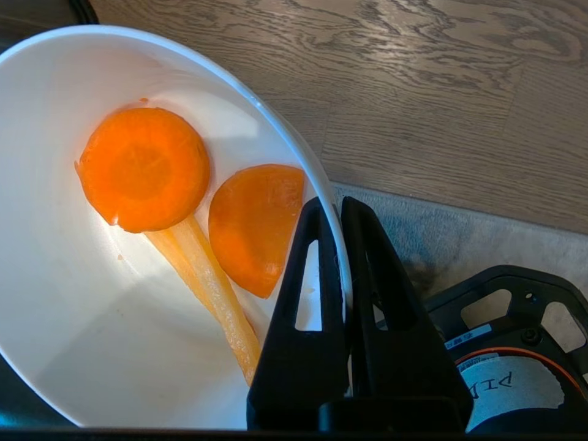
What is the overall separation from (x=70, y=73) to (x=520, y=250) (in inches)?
31.35

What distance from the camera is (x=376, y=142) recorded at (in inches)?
27.84

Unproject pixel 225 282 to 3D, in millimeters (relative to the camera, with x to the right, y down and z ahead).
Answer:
(-25, 23, 146)

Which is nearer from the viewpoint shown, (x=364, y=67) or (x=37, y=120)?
(x=37, y=120)

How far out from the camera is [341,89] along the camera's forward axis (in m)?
0.688

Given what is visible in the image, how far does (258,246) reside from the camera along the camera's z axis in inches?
5.47

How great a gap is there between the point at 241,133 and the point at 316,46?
0.607m

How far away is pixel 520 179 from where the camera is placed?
68.8 cm

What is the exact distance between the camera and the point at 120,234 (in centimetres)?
15.4

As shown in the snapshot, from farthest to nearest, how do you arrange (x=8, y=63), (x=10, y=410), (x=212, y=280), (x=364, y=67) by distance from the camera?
(x=10, y=410), (x=364, y=67), (x=212, y=280), (x=8, y=63)

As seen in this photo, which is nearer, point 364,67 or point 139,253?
point 139,253

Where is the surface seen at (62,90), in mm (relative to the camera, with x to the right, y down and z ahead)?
(-67, -37, 114)

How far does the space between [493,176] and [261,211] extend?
67.5 centimetres

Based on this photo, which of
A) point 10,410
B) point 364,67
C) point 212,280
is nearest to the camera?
point 212,280

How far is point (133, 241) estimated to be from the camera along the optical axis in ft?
0.510

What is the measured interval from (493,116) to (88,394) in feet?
2.339

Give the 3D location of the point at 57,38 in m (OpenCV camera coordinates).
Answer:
(-0.057, -0.044, 0.096)

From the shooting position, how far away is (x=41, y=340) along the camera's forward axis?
13.2 cm

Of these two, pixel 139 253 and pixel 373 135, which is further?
pixel 373 135

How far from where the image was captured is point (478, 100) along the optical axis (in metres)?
0.659

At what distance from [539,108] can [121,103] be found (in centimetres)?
71.8

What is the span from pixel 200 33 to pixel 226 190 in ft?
2.150

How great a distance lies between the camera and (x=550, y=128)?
655mm
